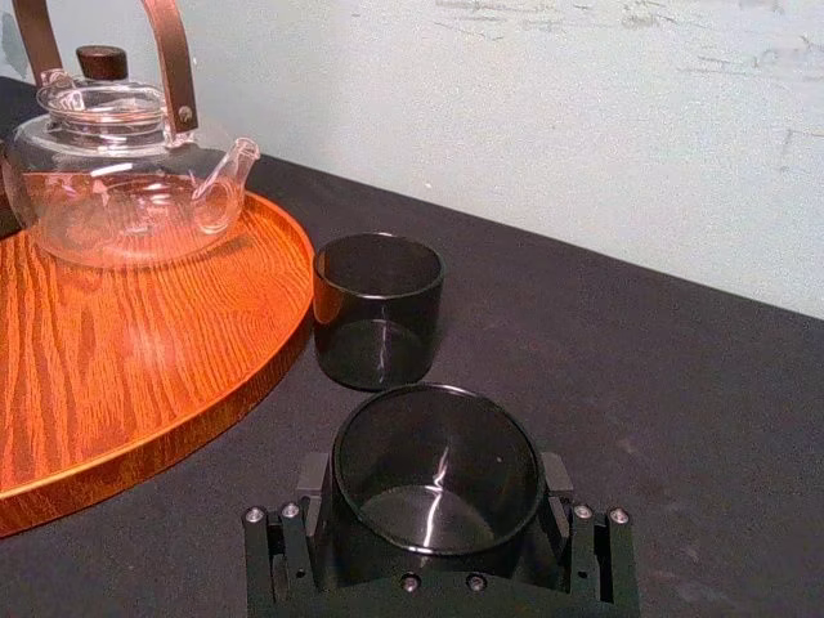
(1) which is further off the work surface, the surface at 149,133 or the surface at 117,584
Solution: surface at 149,133
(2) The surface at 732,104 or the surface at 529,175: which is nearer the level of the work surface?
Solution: surface at 529,175
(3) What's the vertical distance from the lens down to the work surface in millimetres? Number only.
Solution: 184
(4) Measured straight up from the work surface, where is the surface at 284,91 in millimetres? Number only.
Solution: 68
